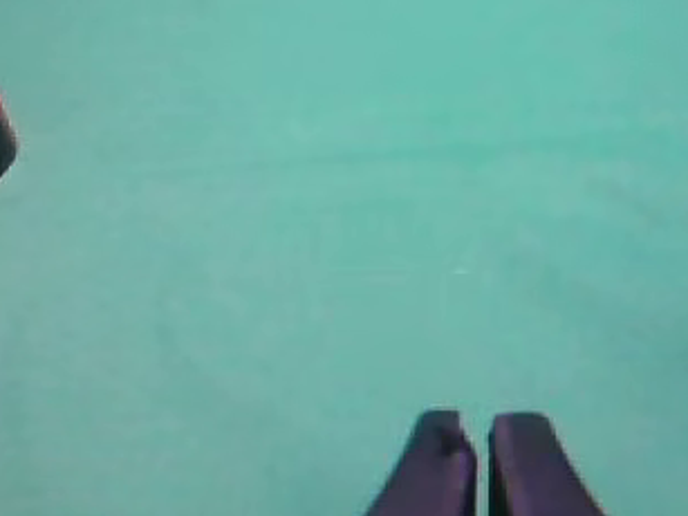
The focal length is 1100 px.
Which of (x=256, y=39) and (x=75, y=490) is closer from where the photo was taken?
(x=75, y=490)

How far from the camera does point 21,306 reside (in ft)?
1.20

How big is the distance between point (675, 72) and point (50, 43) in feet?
0.87

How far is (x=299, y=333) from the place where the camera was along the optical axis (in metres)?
0.33

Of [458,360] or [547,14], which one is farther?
[547,14]

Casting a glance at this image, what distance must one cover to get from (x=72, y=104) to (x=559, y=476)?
38.4cm

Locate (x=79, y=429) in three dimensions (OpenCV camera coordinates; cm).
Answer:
(-7.2, 4.7, 32.5)

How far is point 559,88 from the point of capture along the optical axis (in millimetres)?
395

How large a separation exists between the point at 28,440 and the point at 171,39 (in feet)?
0.67

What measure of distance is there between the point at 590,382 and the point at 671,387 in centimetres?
2.2

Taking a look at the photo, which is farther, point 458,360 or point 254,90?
point 254,90

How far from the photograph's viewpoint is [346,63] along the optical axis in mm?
434

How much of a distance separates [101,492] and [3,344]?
72mm

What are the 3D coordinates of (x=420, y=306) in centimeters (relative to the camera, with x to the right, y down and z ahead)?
(2.3, 1.5, 33.2)

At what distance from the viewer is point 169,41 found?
47.1 centimetres

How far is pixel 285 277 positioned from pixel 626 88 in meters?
0.14

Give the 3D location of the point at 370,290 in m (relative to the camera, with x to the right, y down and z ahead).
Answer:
(0.008, 0.010, 0.341)

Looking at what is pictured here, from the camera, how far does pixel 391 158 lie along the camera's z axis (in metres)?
0.39

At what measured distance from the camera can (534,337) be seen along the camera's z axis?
313 millimetres

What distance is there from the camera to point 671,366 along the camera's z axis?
29.6cm

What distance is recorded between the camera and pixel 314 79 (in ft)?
1.41
